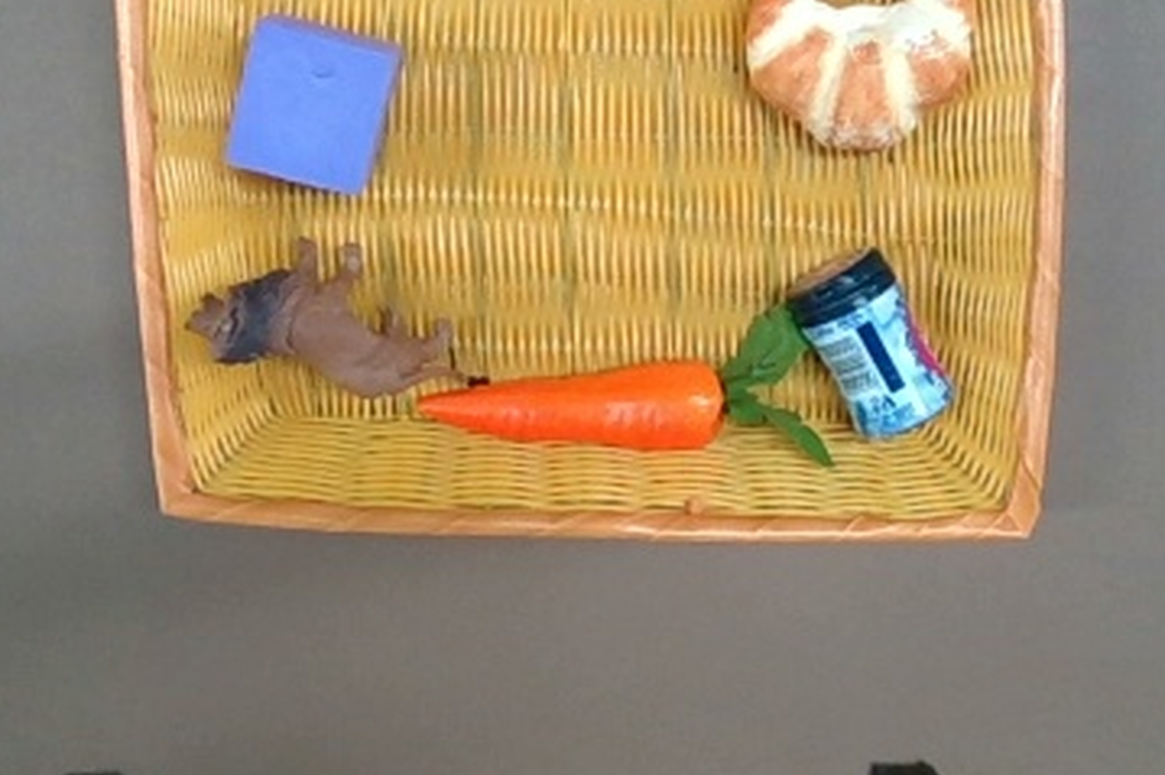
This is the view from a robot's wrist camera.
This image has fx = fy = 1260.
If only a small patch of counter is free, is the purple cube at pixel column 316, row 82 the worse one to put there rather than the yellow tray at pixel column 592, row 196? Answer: No.
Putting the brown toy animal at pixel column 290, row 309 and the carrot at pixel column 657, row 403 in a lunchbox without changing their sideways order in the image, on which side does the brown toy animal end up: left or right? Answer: Left.
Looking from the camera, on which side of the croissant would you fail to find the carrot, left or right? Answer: Right.
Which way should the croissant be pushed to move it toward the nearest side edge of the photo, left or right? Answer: Right.
